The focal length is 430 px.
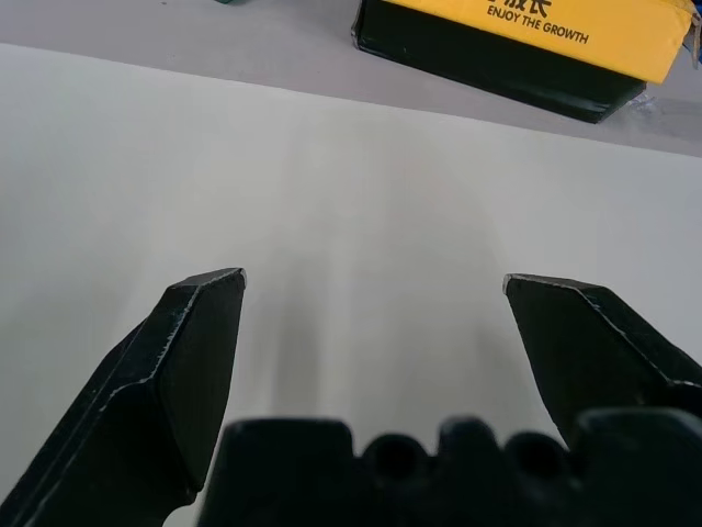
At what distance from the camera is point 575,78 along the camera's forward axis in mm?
242

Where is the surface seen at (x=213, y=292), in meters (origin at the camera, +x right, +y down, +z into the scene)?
(-0.024, 0.005, 0.080)

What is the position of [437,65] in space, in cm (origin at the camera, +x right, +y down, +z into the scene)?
(5.1, -11.1, 24.3)

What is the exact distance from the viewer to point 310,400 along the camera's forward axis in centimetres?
12.6

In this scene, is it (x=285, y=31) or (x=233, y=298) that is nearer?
(x=233, y=298)

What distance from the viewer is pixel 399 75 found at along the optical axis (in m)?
0.258

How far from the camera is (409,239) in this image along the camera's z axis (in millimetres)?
172

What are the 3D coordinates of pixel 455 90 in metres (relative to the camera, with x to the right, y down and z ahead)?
(0.067, -0.105, 0.263)

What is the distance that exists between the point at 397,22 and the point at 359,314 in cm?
17.0

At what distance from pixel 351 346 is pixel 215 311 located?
0.067 metres

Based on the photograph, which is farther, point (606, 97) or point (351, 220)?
point (606, 97)

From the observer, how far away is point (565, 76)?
0.242 metres

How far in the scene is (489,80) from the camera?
0.247m

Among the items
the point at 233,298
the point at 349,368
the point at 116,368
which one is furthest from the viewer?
the point at 349,368

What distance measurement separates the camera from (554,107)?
0.255 m

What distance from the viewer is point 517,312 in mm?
98

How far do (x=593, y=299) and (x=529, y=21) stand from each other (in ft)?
0.684

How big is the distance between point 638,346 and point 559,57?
226 mm

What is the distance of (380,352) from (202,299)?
77mm

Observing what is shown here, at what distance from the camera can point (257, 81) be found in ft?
0.750

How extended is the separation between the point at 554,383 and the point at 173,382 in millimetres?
67

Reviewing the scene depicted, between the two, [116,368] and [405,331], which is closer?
[116,368]

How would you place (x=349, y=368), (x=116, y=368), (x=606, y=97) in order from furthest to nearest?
(x=606, y=97), (x=349, y=368), (x=116, y=368)
